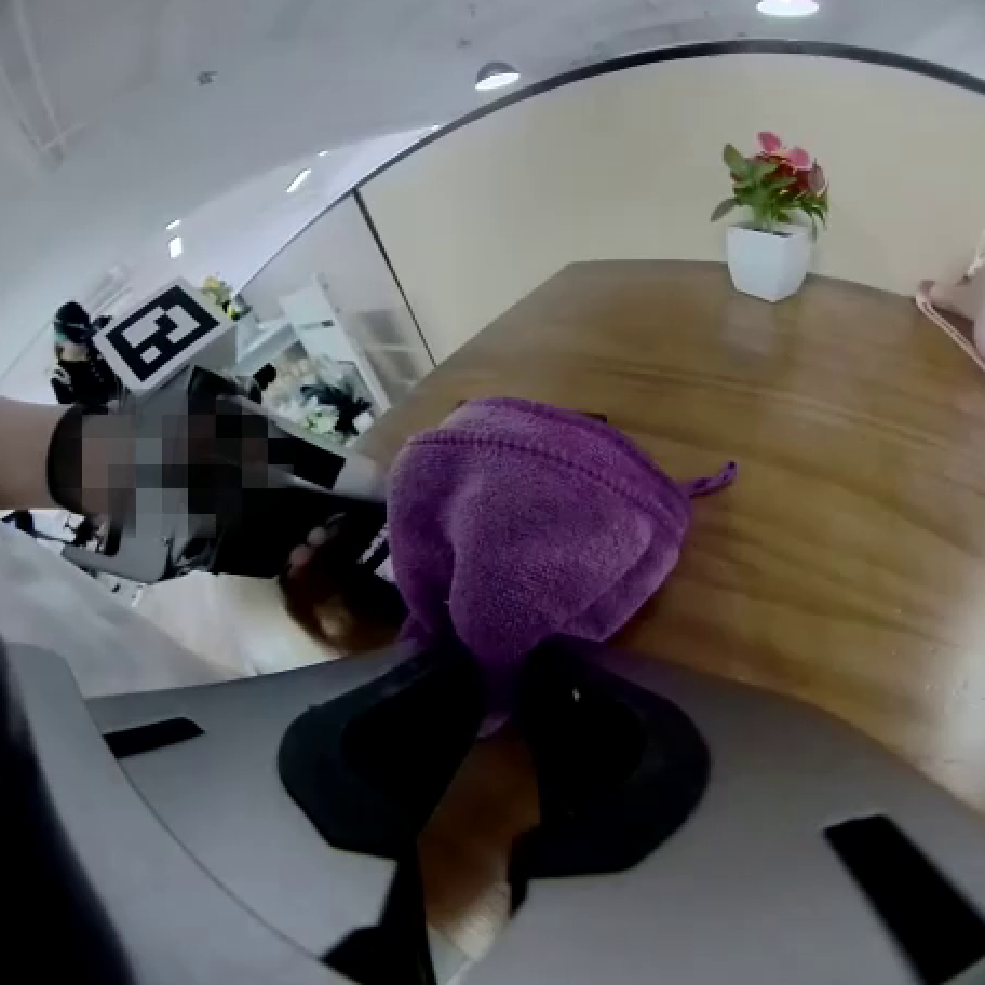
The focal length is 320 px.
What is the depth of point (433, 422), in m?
0.26
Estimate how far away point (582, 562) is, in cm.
9.6
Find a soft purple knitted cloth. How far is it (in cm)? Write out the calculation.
Position in the image: (536, 525)
Edges: (501, 665), (581, 414)
Size in pixels = sqrt((581 - 501)^2 + (665 - 414)^2) = 263 px
Real size ≈ 8.3 cm
Depth = focal length * real size / size in pixels = 320 * 8.3 / 263 = 10.1 cm
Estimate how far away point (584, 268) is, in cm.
41.8
